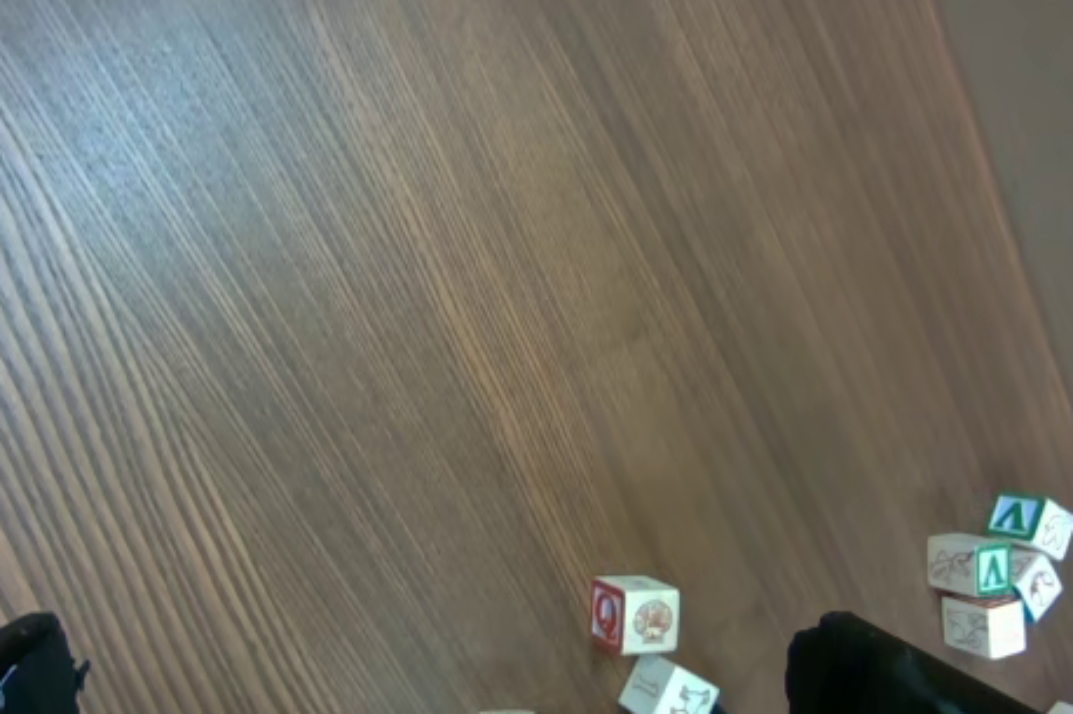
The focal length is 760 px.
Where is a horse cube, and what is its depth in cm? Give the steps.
Pixel: (643, 598)
Endpoints: (593, 615), (678, 615)
Apparent span = 678 − 593 = 85 px
Real span ≈ 3.9 cm
Distance = focal length × real span ÷ apparent span = 760 × 3.9 ÷ 85 = 34.9 cm
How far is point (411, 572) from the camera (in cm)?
34.4
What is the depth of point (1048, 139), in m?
0.500
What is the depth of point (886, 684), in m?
0.078
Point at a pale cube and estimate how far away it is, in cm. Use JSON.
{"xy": [982, 621], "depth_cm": 43.8}
